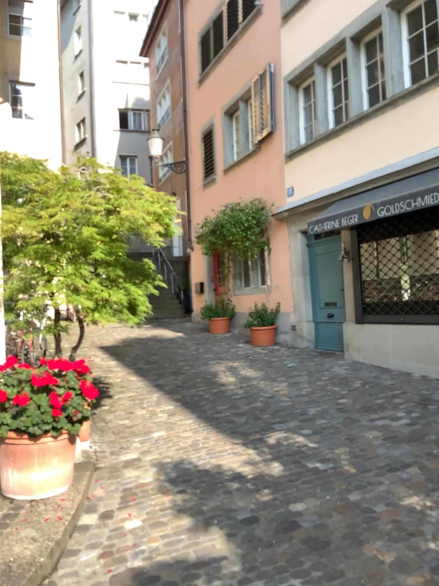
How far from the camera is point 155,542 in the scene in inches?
102

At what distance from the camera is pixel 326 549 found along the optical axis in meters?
2.43

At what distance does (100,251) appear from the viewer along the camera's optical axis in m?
3.58

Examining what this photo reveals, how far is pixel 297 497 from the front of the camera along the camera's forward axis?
119 inches

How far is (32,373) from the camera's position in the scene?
295 centimetres

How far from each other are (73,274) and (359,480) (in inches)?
96.1

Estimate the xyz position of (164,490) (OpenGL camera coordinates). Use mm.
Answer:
(-370, -1315, -3213)

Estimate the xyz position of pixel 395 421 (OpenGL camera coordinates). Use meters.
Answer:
(1.57, -1.16, -4.34)

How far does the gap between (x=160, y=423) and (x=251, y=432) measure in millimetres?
939

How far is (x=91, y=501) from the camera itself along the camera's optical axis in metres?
3.08

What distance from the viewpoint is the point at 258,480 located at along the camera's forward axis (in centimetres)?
329

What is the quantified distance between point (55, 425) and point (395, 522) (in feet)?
6.67

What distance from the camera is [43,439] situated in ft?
9.63

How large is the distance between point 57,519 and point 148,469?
941mm

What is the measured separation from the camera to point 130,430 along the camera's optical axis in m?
4.47

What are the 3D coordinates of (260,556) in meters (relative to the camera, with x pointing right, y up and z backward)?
(0.20, -1.31, -2.40)
